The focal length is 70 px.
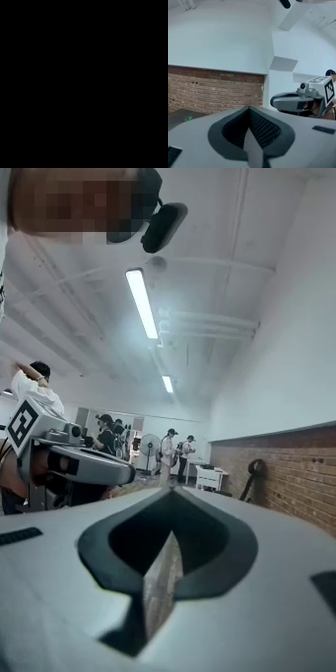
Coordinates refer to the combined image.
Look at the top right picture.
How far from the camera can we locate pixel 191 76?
915 millimetres

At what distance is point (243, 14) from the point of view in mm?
965

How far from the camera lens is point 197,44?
81.0 cm

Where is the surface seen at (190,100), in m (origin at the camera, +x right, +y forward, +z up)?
(-0.931, 0.916, -0.298)

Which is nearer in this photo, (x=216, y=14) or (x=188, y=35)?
(x=188, y=35)

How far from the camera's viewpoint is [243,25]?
95.9 cm

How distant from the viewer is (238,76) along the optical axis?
107.0 centimetres

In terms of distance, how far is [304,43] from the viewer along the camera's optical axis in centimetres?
117.1

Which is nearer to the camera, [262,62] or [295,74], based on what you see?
[262,62]

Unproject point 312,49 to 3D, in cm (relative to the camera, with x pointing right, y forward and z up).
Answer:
(136.9, 122.2, 70.7)

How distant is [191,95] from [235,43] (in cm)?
107.0

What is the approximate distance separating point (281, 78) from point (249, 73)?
0.456 m

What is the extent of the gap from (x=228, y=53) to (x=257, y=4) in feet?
4.831

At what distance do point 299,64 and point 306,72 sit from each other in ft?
0.769

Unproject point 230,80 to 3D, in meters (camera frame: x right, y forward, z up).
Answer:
(-0.326, 1.044, 0.045)

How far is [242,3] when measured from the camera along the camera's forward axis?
3.175ft

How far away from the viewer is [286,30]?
0.894m

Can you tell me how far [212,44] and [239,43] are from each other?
40.4cm

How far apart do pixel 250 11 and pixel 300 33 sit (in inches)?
45.67

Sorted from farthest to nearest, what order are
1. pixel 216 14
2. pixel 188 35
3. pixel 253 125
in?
1. pixel 216 14
2. pixel 188 35
3. pixel 253 125

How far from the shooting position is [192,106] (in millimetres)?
917

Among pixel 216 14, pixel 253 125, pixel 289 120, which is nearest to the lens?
pixel 289 120

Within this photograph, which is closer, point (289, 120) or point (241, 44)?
point (289, 120)
